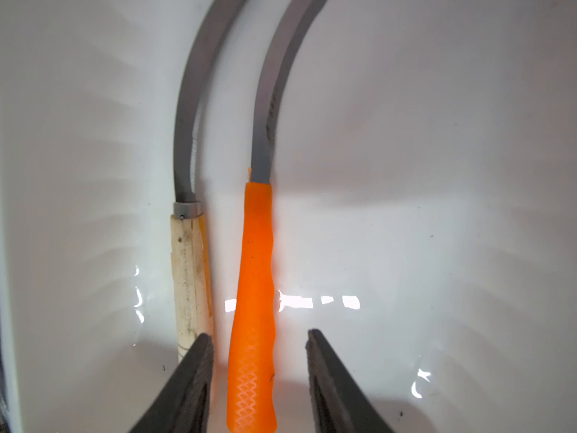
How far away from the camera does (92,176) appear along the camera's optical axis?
0.12m

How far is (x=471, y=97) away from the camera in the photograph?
13.1 centimetres

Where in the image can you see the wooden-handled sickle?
[189, 270]

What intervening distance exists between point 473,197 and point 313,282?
0.10 meters

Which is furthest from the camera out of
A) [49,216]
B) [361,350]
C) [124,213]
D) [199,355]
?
[361,350]

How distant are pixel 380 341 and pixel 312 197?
0.10m

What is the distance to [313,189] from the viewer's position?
14.6cm

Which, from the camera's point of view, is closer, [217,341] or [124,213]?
[124,213]

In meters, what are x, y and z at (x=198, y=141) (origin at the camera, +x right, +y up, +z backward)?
(-0.056, 0.043, -0.143)

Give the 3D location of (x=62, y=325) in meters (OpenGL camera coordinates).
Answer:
(-0.128, -0.058, -0.125)

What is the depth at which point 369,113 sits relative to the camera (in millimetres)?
136

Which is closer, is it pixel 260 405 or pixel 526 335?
pixel 526 335

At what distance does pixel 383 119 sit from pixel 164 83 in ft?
0.42

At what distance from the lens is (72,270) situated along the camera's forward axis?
12.4 cm

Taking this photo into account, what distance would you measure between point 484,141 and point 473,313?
85 millimetres

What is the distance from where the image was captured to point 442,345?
0.16 m

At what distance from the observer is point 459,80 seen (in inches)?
5.12

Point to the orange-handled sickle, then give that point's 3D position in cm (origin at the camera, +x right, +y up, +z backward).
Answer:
(254, 300), at (-2.1, -4.4, -13.9)

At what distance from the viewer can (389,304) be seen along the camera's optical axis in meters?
0.16
